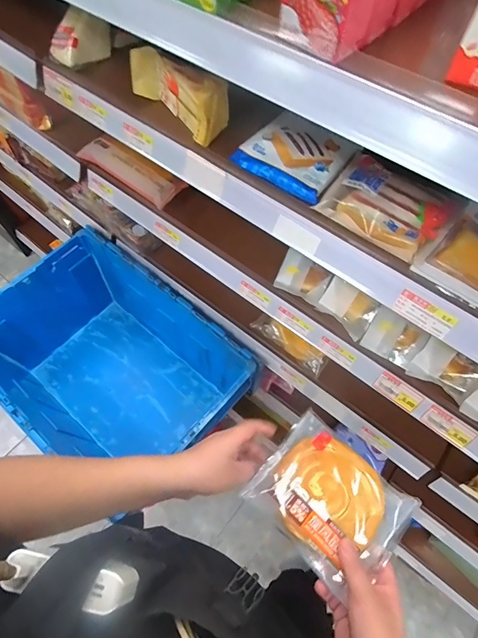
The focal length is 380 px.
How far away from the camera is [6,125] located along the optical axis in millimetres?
971

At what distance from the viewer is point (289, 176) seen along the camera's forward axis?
462 millimetres

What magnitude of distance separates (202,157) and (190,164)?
0.068 feet

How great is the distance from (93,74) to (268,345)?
1.948 feet

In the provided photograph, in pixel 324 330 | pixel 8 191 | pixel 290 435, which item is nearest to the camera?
pixel 290 435

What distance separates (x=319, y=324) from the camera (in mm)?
616

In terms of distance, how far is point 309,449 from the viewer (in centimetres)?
51.9

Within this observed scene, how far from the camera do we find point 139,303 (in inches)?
46.52

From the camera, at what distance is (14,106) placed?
2.841 feet

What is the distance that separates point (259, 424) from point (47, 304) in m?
0.785

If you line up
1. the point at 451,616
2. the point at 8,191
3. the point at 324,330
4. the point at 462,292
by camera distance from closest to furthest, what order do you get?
the point at 462,292 < the point at 324,330 < the point at 451,616 < the point at 8,191

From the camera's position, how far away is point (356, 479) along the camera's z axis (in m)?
0.500

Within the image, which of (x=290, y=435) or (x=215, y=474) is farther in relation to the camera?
(x=290, y=435)

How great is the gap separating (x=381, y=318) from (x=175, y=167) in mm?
379

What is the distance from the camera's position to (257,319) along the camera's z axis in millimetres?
823

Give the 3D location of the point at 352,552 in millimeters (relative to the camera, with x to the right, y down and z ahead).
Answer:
(133, 275, 444)

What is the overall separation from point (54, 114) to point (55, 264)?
357 mm

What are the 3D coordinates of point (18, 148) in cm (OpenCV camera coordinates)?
(-63.3, -48.8, 108.1)

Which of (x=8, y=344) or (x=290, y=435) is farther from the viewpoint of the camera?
(x=8, y=344)

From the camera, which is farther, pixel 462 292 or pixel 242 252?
pixel 242 252

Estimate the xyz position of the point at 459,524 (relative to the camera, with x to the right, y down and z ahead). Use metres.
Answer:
(0.541, 0.504, 0.924)

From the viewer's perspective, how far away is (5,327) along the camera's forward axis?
3.201 feet

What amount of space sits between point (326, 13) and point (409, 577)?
5.499 ft
